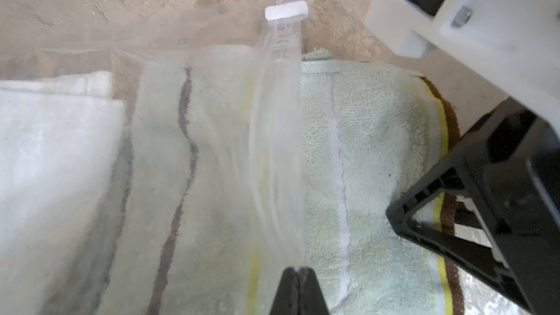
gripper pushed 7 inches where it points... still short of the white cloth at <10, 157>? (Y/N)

N

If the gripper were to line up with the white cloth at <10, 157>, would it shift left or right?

Left

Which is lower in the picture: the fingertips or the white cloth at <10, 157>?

The fingertips

